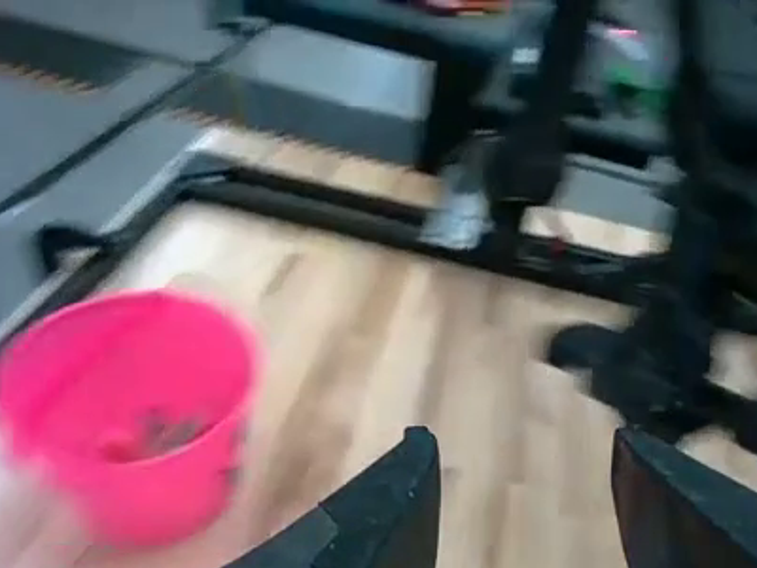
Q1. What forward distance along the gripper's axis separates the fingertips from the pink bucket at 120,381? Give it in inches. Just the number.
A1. 12.1

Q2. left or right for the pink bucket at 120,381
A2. left

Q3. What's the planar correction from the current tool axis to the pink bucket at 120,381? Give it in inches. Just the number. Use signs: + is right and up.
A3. (-10.5, -4.7)

